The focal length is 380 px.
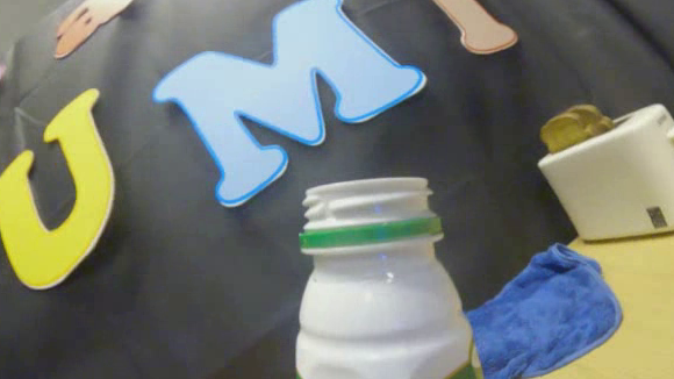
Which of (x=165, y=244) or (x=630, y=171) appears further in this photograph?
(x=165, y=244)

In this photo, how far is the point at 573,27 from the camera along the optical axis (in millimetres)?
629

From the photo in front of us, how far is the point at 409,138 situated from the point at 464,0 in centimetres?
38.5

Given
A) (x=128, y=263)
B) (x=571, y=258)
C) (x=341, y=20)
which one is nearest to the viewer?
(x=571, y=258)

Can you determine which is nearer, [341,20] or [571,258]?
[571,258]

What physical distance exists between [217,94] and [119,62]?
0.832ft

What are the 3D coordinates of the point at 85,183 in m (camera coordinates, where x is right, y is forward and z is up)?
(-0.421, 0.522, 0.043)

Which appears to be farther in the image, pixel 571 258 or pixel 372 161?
pixel 372 161

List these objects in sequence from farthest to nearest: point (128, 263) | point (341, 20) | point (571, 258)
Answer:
point (341, 20) → point (128, 263) → point (571, 258)

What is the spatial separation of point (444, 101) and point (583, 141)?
0.241 metres

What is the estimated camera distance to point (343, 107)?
0.557m

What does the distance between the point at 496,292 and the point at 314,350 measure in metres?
0.512

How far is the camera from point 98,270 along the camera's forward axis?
1.626 feet

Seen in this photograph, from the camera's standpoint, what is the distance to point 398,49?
0.586m

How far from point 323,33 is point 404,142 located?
0.263 meters

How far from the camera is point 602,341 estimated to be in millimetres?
258

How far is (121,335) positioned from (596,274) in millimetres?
678

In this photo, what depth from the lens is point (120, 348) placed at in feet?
1.542

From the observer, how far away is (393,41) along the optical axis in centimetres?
59.0

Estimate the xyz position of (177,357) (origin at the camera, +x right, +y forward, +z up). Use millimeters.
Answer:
(-254, 471, -267)

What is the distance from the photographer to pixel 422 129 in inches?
22.01

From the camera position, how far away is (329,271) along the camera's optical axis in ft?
0.300

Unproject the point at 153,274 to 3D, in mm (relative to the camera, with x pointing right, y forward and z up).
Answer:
(-278, 497, -126)
